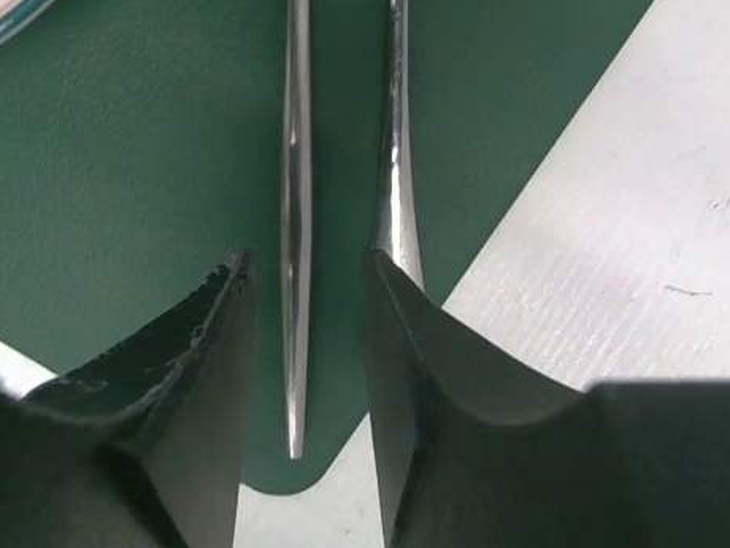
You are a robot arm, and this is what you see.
[request] Determine whether the spoon near <397, 111> is within 33 millimetres of the end-effector fingertips. (Y/N)
[reply] N
[request] fingertips to the knife near <297, 111>, forward component along the tool axis only (millimeters)?
[reply] ~45 millimetres
